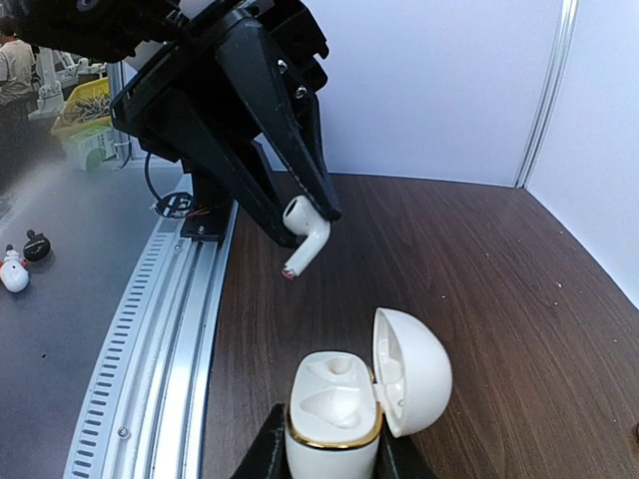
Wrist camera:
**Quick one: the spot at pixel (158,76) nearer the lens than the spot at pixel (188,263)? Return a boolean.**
true

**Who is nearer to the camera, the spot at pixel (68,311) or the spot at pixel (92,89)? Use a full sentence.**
Measured from the camera, the closer of the spot at pixel (68,311) and the spot at pixel (92,89) is the spot at pixel (68,311).

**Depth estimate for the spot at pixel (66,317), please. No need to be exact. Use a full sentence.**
From the viewpoint of this photo, the spot at pixel (66,317) is 0.32 meters away.

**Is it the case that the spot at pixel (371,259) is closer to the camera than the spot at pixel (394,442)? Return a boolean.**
false

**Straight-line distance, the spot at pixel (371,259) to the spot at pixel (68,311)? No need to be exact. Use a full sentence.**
Going straight from the spot at pixel (371,259) to the spot at pixel (68,311) covers 0.42 meters.

